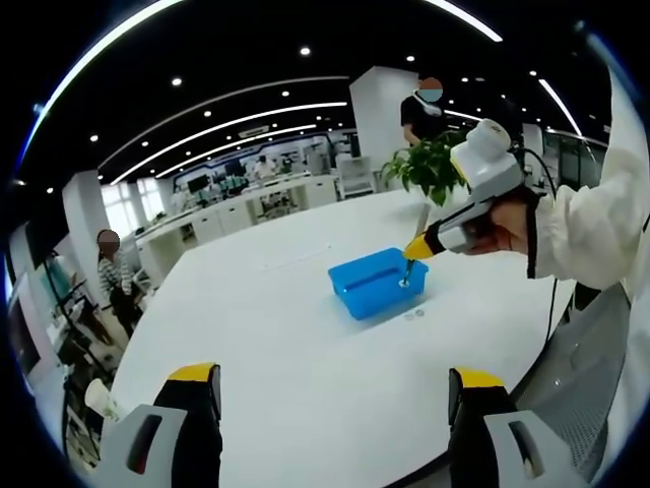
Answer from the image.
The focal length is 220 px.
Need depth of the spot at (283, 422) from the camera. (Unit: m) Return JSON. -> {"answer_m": 0.21}
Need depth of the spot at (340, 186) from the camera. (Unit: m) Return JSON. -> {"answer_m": 2.86}
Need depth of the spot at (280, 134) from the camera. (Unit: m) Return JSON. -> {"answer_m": 4.88}
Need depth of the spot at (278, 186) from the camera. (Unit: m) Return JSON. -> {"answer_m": 2.86}
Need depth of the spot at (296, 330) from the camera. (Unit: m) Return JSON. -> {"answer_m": 0.37}
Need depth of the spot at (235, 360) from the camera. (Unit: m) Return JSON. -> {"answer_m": 0.32}
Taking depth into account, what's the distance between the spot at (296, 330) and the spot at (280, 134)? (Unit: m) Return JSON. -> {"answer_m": 5.95}
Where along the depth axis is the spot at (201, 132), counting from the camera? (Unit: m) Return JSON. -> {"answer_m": 3.36}
